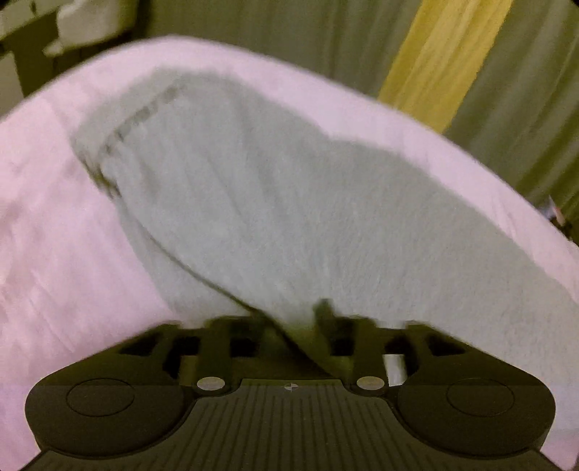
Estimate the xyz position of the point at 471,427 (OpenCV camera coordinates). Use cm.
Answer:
(3.8, 4.0, 3.9)

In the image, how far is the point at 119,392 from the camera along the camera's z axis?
0.158 ft

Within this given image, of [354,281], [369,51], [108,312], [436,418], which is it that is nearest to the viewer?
[436,418]

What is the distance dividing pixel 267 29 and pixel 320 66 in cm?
27.9

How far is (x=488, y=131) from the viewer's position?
0.994 m

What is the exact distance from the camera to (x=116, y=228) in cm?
15.8

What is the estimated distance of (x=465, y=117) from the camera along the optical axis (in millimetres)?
1000

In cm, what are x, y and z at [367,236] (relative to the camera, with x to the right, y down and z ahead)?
(5.2, -0.3, 20.0)

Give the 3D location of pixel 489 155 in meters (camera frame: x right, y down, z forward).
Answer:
(0.975, -0.433, 1.072)

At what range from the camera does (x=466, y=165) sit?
38.8 centimetres

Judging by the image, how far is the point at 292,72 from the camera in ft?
1.292

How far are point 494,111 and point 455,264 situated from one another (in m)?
1.219

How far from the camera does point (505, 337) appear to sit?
0.193 metres

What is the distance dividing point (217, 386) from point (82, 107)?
13.26 inches

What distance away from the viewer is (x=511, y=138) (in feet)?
3.132

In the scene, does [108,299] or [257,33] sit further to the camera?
[257,33]

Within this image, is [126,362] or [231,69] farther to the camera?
[231,69]

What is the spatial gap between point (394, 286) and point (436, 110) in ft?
3.474

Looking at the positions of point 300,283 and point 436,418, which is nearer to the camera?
point 436,418

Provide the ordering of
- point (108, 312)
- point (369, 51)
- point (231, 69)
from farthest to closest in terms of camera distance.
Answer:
point (369, 51) → point (231, 69) → point (108, 312)

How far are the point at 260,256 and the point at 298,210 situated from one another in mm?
46

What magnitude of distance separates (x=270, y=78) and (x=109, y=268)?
353mm

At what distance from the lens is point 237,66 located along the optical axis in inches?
14.40
